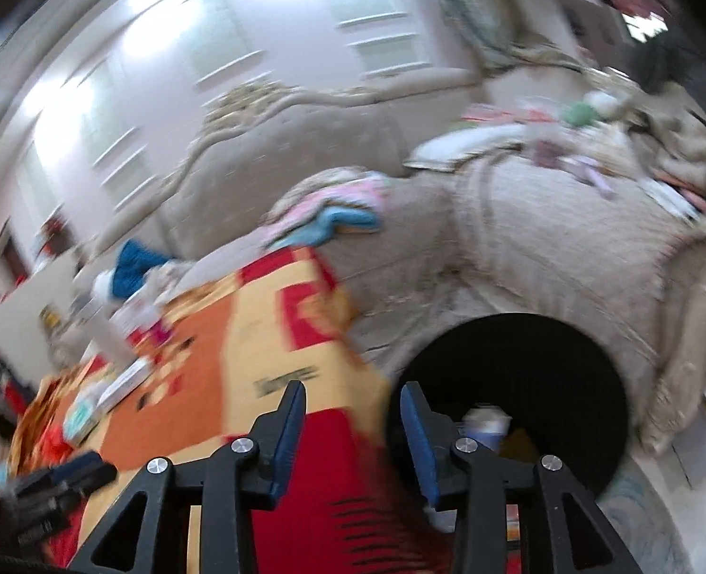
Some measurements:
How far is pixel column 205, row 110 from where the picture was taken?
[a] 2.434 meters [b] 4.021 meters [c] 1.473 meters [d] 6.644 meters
c
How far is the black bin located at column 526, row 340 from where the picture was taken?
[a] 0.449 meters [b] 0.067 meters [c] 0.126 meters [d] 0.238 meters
d
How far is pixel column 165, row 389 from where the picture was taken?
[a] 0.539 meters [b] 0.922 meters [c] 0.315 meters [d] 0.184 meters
c
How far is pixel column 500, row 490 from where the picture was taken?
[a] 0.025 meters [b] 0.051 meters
b
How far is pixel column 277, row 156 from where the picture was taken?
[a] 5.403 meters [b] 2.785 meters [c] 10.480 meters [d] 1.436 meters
d
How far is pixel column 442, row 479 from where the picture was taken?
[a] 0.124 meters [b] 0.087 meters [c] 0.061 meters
c
